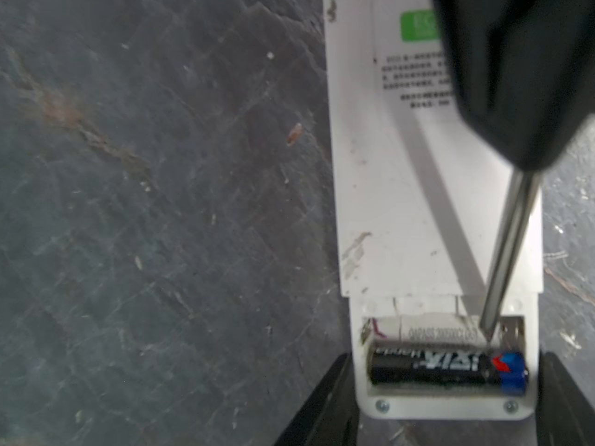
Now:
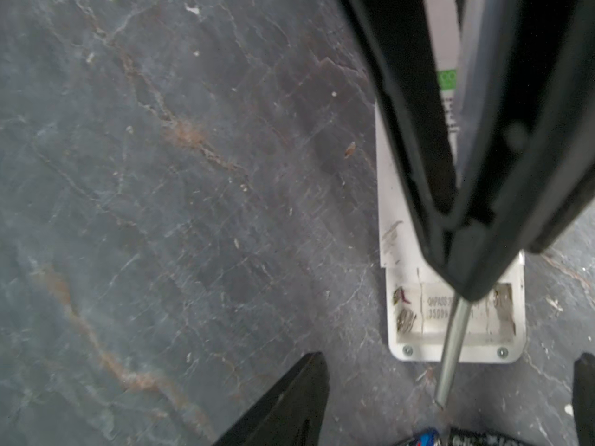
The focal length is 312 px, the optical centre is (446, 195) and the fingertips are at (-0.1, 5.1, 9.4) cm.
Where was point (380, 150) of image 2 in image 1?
[337, 133]
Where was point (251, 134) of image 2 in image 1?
[152, 110]
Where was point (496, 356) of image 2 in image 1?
[502, 411]
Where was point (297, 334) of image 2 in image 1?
[228, 384]
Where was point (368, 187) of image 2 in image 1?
[321, 186]
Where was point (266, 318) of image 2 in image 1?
[185, 363]
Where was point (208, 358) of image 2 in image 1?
[106, 417]
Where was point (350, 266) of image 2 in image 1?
[299, 293]
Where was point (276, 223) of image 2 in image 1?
[193, 235]
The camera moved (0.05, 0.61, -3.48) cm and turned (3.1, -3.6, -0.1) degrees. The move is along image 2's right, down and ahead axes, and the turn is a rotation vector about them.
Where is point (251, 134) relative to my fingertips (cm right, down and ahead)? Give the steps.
In image 1: (152, 110)
Lens distortion: small
With the camera's turn undone = (152, 110) rotated by (-3.1, 3.6, 0.1) degrees = (190, 131)
Shift in x = 190 − 251 = -61 px
Pixels from centre = 190 − 446 = -256 px
Depth = (focal length × move right − pixels from centre × move ahead) / shift = (312 × 0.05 − (-256) × (-3.48)) / (-61) = (15.6 − 890.88) / (-61) = -875.28 / (-61) = 14.3 cm
Right of the camera ≈ -9.0 cm
Down from the camera ≈ -2.6 cm
From the fingertips = (right, down, depth) − fingertips = (-9.0, -2.6, 14.3) − (-0.1, 5.1, 9.4) = (-8.9, -7.7, 4.9) cm
If I closed now, would that point be between the fingertips? no
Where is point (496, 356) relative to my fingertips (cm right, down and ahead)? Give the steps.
In image 1: (502, 411)
Lens distortion: small
With the camera's turn undone = (502, 411) rotated by (-3.1, 3.6, 0.1) degrees = (525, 440)
Shift in y = 440 − 356 = 84 px
Pixels from centre = 440 − 195 = 245 px
Depth = (focal length × move down − pixels from centre × move ahead) / shift = (312 × 0.61 − 245 × (-3.48)) / 84 = (190.32 − (-852.6)) / 84 = 1042.92 / 84 = 12.4 cm
Right of the camera ≈ 2.0 cm
Down from the camera ≈ 6.0 cm
From the fingertips = (right, down, depth) − fingertips = (2.0, 6.0, 12.4) − (-0.1, 5.1, 9.4) = (2.1, 0.9, 3.0) cm
If I closed now, would that point be between the fingertips? no
